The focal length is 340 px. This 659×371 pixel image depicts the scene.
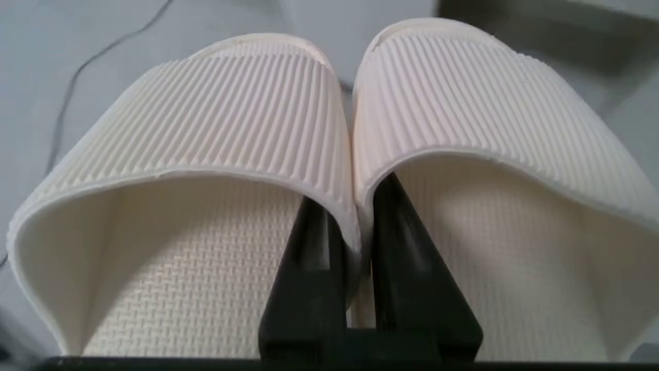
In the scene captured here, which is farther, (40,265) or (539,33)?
(539,33)

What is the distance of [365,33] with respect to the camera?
21.85 inches

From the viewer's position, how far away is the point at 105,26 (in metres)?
1.073

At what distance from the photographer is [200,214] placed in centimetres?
12.6

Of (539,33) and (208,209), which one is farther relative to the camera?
(539,33)

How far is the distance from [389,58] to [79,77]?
3.964ft

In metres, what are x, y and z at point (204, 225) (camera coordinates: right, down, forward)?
(-0.044, 0.015, 0.123)

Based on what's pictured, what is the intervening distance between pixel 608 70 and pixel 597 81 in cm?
2.8

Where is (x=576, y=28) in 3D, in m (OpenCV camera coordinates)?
(0.467, -0.292, 0.613)

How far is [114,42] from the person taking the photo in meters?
1.040

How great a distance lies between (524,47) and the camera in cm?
62.8

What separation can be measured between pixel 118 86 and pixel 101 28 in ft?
0.879

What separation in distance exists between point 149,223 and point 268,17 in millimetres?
986

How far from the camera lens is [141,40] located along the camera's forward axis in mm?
1021

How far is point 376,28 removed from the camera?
534 mm

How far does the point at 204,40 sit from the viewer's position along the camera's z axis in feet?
3.203
